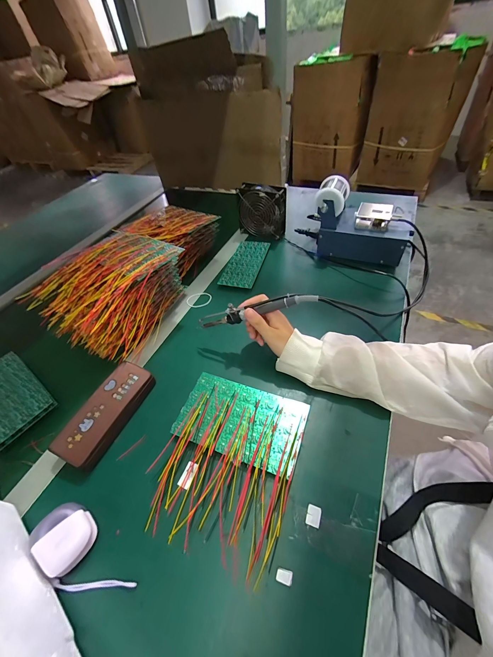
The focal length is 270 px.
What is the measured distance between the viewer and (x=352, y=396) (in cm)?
39.5

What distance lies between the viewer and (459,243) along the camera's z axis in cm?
162.2

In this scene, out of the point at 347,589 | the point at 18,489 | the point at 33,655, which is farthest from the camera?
the point at 18,489

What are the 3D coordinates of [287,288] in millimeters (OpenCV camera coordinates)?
(88, -86, 579)

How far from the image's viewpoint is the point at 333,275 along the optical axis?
58.2cm

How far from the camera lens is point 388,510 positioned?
1.201ft

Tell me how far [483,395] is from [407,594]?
9.59 inches

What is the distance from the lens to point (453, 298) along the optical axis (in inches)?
54.63

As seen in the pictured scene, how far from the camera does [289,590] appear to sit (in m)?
0.273

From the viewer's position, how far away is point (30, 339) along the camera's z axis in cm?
65.3

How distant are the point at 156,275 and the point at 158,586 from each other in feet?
1.377

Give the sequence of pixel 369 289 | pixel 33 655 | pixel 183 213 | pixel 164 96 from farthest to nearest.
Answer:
pixel 164 96
pixel 183 213
pixel 369 289
pixel 33 655

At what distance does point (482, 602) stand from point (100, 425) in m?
0.436

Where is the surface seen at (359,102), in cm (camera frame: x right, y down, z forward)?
(64.6, -129.2, 153.4)

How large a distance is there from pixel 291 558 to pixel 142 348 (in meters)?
0.381

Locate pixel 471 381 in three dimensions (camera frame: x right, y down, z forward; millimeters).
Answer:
(267, 63, 319)

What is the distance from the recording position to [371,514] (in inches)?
12.00

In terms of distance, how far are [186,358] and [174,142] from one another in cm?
75.8

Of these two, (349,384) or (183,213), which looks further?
(183,213)

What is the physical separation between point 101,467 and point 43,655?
0.556ft

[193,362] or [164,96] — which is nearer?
[193,362]

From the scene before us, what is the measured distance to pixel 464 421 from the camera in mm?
337

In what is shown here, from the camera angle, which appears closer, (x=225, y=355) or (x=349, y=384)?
(x=349, y=384)
